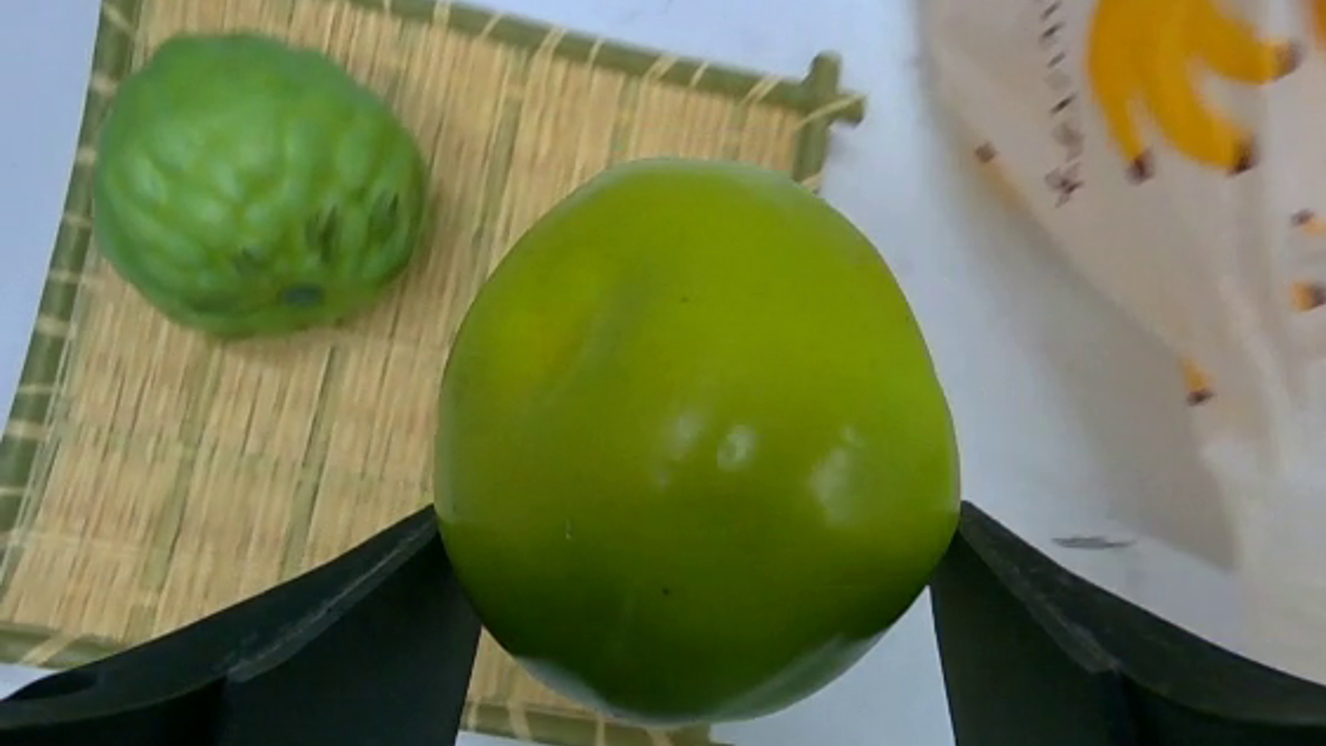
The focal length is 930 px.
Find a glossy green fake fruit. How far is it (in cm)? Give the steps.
Position in the image: (260, 182)
Edge pixels: (260, 36), (260, 334)
Size in pixels = 334 − 36 = 298 px
Physical size ≈ 7.2 cm
Depth = focal length × physical size ÷ size in pixels = 930 × 7.2 ÷ 298 = 22.5 cm
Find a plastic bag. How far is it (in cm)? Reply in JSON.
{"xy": [1218, 48], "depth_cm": 18.5}
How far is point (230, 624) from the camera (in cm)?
9.2
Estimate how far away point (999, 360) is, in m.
0.312
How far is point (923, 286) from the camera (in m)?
0.309
